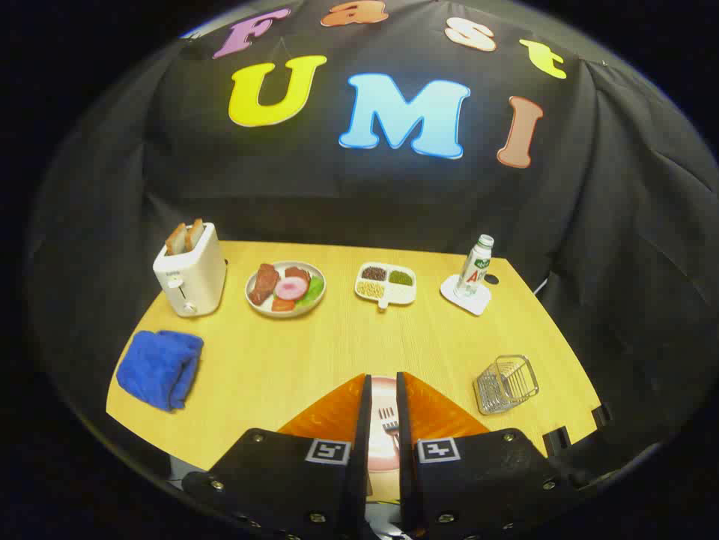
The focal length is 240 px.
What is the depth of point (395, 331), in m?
0.521
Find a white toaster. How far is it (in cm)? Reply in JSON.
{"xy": [189, 272], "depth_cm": 34.7}
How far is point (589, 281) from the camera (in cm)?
66.6
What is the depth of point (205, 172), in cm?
53.8
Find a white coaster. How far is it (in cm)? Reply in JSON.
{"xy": [472, 302], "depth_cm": 64.1}
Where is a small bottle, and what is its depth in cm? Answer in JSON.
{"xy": [479, 257], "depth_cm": 56.9}
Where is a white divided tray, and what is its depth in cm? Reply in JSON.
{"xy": [399, 293], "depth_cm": 62.1}
